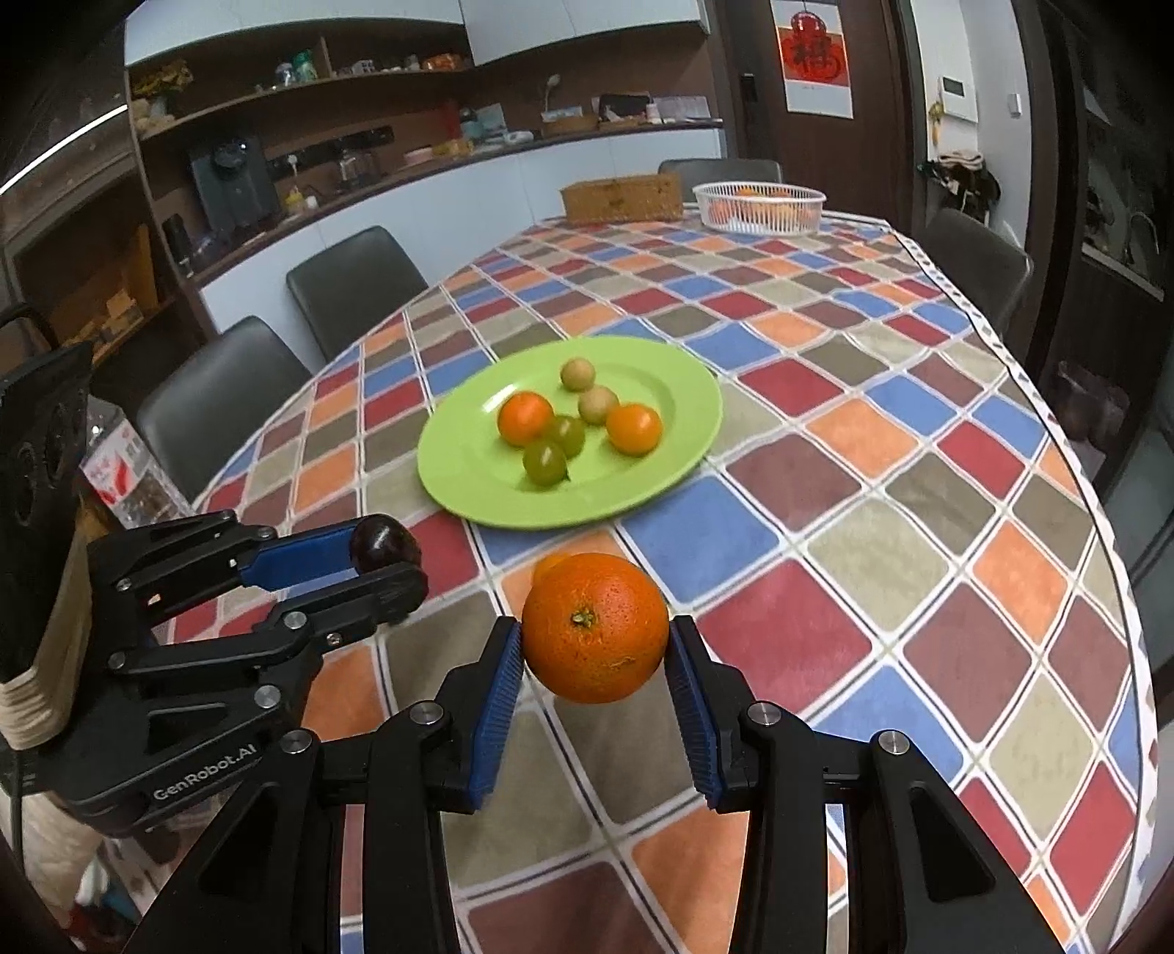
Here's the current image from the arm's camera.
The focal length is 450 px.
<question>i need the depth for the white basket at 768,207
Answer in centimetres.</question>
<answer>61.2 cm</answer>
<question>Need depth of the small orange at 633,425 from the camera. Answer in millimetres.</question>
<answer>272 mm</answer>
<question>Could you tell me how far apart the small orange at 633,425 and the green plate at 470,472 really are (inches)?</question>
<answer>4.4 in</answer>
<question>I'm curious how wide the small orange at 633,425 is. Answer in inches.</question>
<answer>1.4 in</answer>
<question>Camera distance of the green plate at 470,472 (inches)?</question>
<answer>11.6 in</answer>
